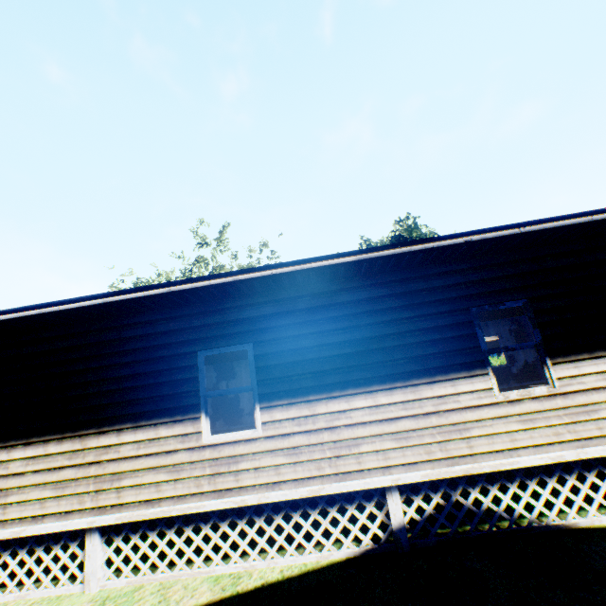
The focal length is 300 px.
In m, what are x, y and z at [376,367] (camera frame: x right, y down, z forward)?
(1.29, 1.14, 5.32)

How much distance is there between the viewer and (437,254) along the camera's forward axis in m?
5.20

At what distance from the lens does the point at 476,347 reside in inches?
207

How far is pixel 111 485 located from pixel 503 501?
6.46 meters

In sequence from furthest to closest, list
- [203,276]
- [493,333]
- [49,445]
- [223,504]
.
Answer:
[493,333], [49,445], [223,504], [203,276]

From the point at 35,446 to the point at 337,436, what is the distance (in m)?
5.41

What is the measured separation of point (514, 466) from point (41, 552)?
790cm

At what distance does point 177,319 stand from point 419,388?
459cm

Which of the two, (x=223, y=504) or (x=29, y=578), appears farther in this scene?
(x=29, y=578)

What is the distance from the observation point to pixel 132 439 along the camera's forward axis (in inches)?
211

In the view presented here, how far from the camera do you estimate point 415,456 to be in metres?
4.94

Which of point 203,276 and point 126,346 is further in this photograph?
point 126,346

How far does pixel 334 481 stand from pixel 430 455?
1.61 metres

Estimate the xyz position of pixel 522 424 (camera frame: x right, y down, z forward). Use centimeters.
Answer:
(357, 198, 493)

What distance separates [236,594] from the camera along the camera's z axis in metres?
4.28

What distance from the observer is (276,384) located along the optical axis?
5.38m

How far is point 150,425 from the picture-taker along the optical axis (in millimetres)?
5379

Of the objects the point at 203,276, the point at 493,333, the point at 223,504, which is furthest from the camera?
the point at 493,333

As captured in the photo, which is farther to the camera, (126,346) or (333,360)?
(126,346)

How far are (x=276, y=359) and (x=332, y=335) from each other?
112cm

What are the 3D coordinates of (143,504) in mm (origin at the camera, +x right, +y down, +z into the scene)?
(-2678, 3377, 5086)

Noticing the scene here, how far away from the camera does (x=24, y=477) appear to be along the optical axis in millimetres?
5336

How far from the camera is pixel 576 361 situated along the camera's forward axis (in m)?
5.09
